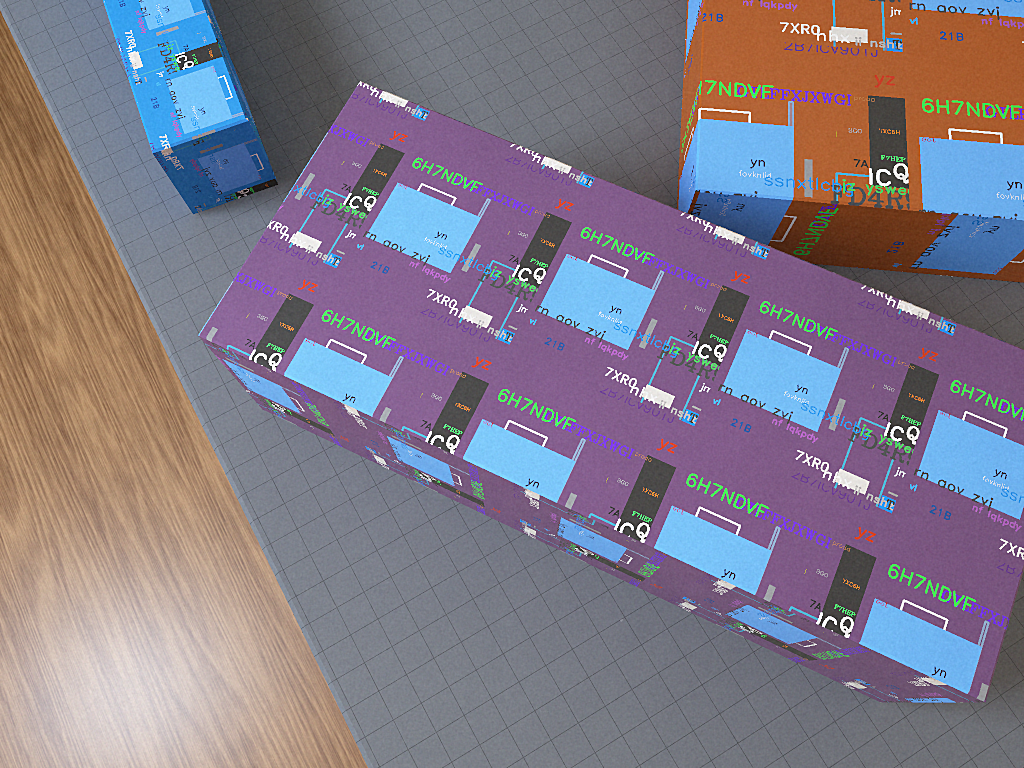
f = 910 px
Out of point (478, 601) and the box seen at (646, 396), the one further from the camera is point (478, 601).
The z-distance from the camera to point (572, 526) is 28.8 cm.
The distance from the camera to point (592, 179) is 30.3 cm.
